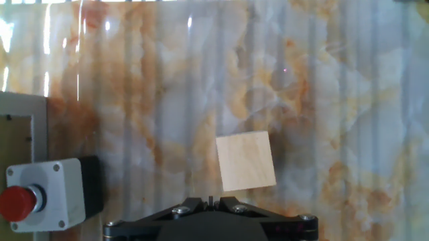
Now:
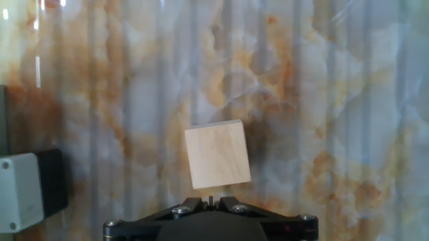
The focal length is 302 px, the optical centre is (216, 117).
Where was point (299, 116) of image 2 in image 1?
[315, 128]
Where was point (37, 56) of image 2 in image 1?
[77, 71]
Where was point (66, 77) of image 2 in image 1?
[104, 91]
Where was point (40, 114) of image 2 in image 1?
[79, 124]
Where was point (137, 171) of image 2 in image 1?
[166, 177]
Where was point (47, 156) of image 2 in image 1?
[86, 163]
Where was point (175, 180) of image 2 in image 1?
[201, 186]
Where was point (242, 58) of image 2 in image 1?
[264, 76]
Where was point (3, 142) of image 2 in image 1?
[42, 150]
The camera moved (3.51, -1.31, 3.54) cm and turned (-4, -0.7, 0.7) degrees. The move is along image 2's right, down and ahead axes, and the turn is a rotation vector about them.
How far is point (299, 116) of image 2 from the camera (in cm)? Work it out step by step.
Match in image 1: (315, 128)
Lens distortion: small
Corrected for the turn = (315, 128) rotated by (4, 0.7, -0.7) degrees = (319, 106)
Shift in x = 319 - 299 = 20 px
Pixels from centre = 319 - 216 = 103 px
Depth = (focal length * move right - pixels from centre * move ahead) / shift = (302 * 3.51 - 103 * 3.54) / 20 = (1060.02 - 364.62) / 20 = 695.4 / 20 = 34.8 cm
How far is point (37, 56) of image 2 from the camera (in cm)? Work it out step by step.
Match in image 1: (77, 71)
Lens distortion: small
Corrected for the turn = (77, 71) rotated by (4, 0.7, -0.7) degrees = (79, 51)
Shift in x = 79 - 37 = 42 px
Pixels from centre = 79 - 216 = -137 px
Depth = (focal length * move right - pixels from centre * move ahead) / shift = (302 * 3.51 - (-137) * 3.54) / 42 = (1060.02 - (-484.98)) / 42 = 1545 / 42 = 36.8 cm
